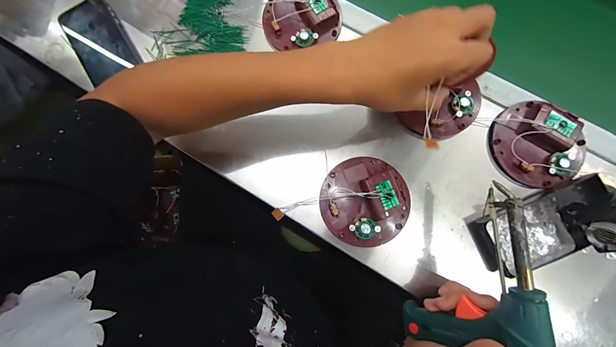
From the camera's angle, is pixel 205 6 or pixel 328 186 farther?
pixel 205 6

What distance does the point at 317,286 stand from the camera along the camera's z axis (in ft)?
1.904

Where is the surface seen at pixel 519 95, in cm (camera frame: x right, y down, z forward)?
(31.2, -11.5, 38.6)

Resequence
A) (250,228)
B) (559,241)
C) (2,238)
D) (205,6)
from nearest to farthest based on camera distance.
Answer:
(2,238), (559,241), (205,6), (250,228)

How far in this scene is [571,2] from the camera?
42.6 centimetres

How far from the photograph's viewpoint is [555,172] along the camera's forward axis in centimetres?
35.2

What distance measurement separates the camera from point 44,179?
20.1 cm

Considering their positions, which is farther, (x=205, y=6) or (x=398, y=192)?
(x=205, y=6)

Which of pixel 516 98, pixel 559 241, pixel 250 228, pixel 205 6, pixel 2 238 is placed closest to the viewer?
pixel 2 238

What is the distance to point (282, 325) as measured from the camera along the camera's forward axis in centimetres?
35.0

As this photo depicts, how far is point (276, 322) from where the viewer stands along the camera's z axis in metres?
0.345

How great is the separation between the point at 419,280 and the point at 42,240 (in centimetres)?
42.8

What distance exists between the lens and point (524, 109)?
0.374 m

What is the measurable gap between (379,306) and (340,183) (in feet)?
1.039

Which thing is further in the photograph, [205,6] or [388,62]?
[205,6]

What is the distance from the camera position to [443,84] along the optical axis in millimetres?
278

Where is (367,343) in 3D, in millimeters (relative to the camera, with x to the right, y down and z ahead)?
(114, 325, 502)

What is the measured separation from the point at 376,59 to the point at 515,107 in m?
0.281

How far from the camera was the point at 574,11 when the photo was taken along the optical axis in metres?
0.427

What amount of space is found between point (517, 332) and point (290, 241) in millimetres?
445

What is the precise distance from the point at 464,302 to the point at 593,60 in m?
0.461

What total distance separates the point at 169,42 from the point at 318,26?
24.3 centimetres

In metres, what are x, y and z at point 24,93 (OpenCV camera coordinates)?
(-0.717, -0.202, 0.661)
